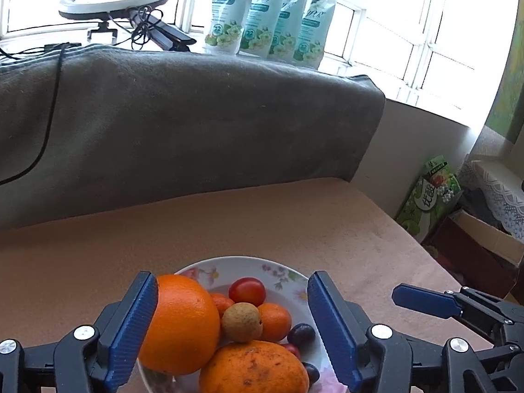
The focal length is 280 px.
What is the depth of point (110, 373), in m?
0.06
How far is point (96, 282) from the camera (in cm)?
24.8
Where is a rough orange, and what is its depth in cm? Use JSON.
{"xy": [255, 384], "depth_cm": 14.4}
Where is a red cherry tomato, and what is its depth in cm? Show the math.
Pixel: (250, 290)
Opposite edges: (229, 287), (266, 294)
Apparent size = √((266 - 229)² + (294 - 287)²) = 38 px
True size ≈ 3.3 cm
Depth = focal length · true size / apparent size = 280 · 3.3 / 38 = 24.3 cm
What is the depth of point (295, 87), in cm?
33.8
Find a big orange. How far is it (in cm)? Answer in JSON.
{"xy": [181, 342], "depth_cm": 15.5}
